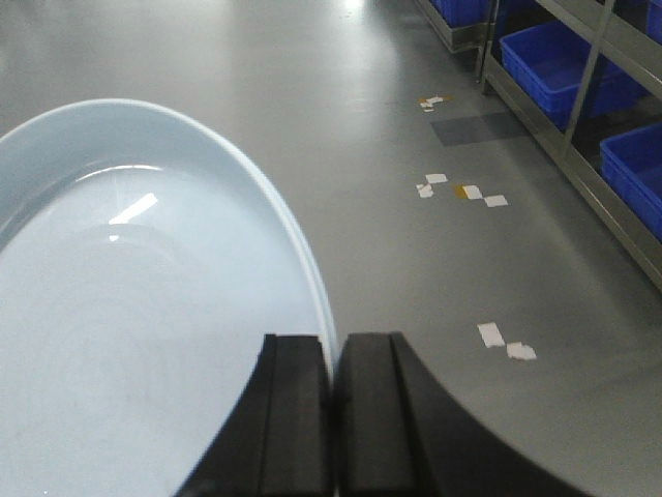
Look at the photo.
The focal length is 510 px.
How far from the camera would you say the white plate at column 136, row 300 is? Approx. 0.18 metres.
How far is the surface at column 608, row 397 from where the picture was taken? Approx. 1.18 metres.
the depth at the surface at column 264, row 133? Approx. 2.07 metres.
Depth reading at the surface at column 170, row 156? Approx. 0.18 metres.
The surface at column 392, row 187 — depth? Approx. 1.76 metres.
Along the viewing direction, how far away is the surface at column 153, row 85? Approx. 2.44 metres.
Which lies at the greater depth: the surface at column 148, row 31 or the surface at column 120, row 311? The surface at column 148, row 31.
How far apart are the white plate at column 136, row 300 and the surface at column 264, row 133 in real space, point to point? Approx. 1.95 metres.
